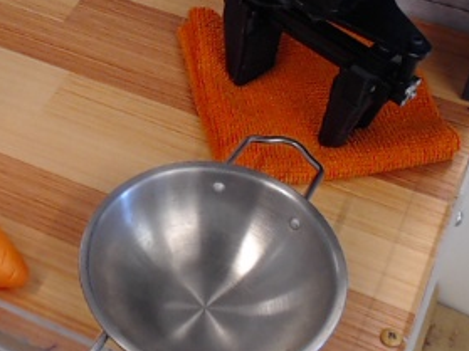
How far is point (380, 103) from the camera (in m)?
0.441
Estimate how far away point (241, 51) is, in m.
0.463
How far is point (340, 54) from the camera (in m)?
0.427
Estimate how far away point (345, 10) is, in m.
0.416
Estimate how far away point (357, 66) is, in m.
0.413
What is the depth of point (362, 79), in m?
0.410
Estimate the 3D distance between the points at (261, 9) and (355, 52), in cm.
4.9
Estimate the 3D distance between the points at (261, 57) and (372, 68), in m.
0.074
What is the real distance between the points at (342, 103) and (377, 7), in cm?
4.2
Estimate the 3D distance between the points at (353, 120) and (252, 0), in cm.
6.8
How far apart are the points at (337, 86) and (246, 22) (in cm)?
5.2
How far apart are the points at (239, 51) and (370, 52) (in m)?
0.068
